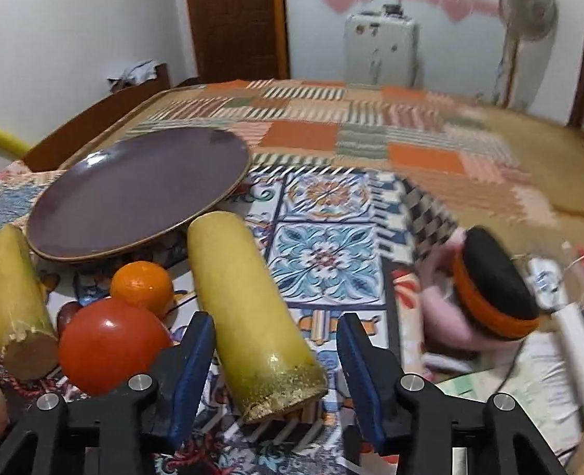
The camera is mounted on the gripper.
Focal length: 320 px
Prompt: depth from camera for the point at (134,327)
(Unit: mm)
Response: It's roughly 107 mm from the lens.

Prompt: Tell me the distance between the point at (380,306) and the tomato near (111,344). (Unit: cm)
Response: 12.6 cm or so.

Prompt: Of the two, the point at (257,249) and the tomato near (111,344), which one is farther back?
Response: Farther: the point at (257,249)

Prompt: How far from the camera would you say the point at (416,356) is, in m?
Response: The camera is 0.136 m from the point at (416,356).

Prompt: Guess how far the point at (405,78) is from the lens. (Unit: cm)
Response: Roughly 144.9 cm from the viewpoint.

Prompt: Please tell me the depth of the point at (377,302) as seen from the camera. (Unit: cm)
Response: Estimated at 16.0 cm.

